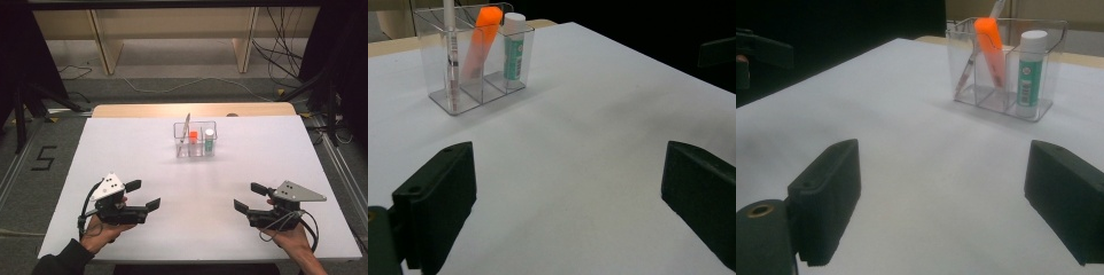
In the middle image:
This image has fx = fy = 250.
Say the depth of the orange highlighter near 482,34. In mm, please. 258 mm.
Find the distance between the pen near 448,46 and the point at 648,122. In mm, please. 281 mm.
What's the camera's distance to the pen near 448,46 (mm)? 241 mm.
